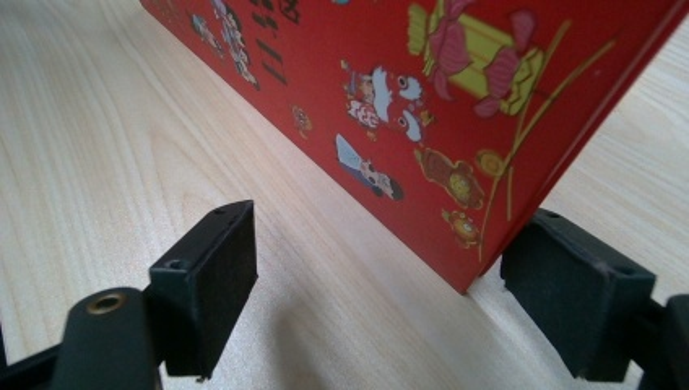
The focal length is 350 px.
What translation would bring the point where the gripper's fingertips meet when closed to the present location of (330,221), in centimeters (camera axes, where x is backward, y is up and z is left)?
(-1.8, -0.3, 1.4)

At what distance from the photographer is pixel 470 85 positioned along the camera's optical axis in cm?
5.6

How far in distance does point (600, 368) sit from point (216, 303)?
0.07 meters

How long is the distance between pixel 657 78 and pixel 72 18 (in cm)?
32.2

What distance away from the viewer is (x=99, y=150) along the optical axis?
0.503 feet

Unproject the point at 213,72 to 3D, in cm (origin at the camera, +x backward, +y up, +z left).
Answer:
(-18.0, 6.3, 6.7)

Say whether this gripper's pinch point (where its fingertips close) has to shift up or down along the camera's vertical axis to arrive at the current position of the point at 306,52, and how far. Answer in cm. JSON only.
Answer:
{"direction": "up", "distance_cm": 4.2}

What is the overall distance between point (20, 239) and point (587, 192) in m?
0.21

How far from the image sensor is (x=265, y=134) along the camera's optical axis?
156 millimetres

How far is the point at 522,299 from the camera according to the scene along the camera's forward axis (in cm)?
8.5

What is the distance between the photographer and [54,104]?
171mm

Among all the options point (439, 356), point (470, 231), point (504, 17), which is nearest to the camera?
point (504, 17)

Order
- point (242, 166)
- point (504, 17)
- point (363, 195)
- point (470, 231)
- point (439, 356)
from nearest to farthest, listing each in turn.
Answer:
point (504, 17), point (470, 231), point (439, 356), point (363, 195), point (242, 166)

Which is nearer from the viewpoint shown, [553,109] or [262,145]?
[553,109]

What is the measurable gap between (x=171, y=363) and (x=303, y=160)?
9.6 cm

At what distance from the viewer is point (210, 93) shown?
0.17 metres

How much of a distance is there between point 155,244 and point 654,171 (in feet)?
0.63

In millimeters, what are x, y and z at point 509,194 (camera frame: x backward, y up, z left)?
(-64, 0, -30)

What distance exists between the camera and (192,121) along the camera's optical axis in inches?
6.34

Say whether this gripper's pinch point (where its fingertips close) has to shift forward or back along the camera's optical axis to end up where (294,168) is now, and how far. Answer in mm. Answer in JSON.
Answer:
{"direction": "forward", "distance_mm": 32}

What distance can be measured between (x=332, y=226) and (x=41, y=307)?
0.10 metres

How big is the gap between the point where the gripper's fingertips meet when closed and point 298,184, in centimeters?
4.0

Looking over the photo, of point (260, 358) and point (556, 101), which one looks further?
point (260, 358)

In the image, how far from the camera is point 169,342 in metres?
0.06

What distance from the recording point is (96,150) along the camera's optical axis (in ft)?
0.50

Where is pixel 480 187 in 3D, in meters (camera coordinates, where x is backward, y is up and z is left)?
(-0.069, 0.001, -0.027)
